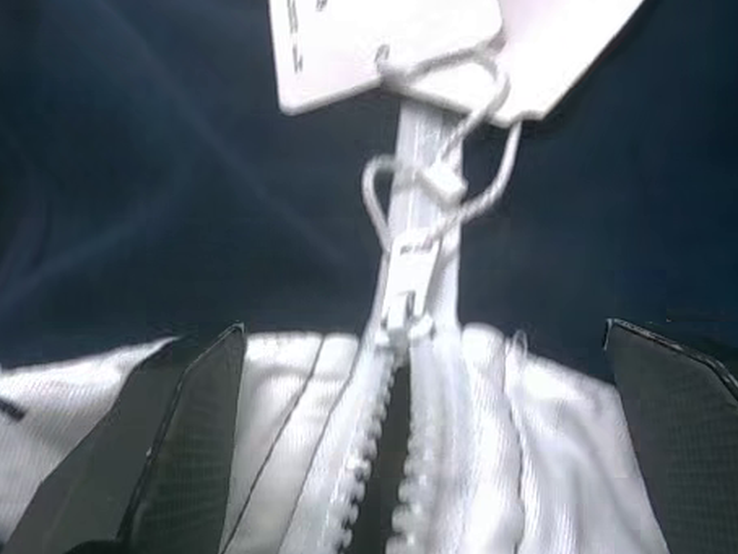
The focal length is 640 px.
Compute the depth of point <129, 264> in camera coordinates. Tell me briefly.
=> It's roughly 0.110 metres from the lens.
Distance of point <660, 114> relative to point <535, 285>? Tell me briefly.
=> Estimated: 0.042 metres.
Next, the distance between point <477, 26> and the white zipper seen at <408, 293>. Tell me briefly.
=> Close to 0.059 metres.
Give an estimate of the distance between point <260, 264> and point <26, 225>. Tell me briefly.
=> About 0.046 metres, straight-line.
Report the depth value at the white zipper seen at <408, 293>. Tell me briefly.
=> Estimated at 0.110 metres.
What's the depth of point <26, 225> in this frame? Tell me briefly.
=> Estimated at 0.119 metres.
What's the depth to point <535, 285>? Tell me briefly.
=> 0.112 metres or so.
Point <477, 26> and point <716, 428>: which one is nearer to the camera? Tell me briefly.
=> That's point <716, 428>.
